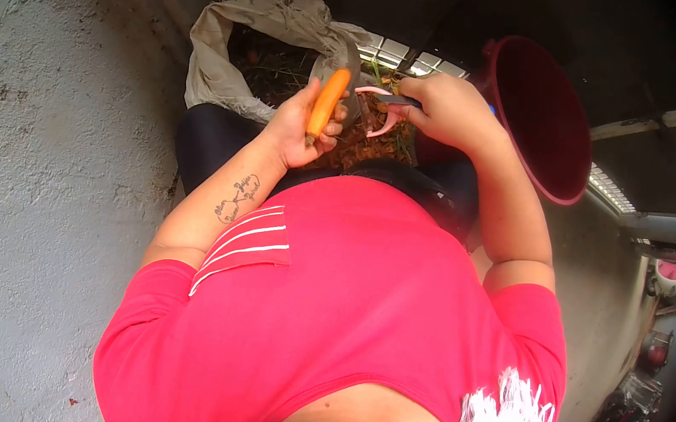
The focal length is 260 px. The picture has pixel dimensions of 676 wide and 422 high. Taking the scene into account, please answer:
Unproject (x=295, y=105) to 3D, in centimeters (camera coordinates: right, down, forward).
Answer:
(-5.1, -13.2, 30.4)

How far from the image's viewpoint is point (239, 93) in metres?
0.515

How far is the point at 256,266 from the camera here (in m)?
0.209

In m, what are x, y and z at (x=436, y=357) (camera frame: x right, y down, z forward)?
(0.079, 0.112, 0.171)

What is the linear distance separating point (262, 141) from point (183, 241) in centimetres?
17.0

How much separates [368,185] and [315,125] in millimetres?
109

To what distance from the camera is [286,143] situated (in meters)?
0.319

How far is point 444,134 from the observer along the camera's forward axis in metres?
0.268

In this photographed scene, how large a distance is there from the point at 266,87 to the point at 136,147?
0.415 m

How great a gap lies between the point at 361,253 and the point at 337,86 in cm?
23.5

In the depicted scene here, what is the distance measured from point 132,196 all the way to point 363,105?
2.215ft

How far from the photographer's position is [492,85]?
429 millimetres

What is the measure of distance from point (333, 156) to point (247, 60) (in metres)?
0.421

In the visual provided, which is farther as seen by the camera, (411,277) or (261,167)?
(261,167)

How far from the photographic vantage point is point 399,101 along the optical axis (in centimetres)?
29.0

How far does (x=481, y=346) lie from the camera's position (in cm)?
17.3

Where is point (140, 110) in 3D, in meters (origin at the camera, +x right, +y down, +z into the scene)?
(-0.534, -0.284, 0.527)

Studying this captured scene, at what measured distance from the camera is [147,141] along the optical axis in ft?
1.968

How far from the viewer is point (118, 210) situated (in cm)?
52.2

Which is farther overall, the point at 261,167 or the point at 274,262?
the point at 261,167
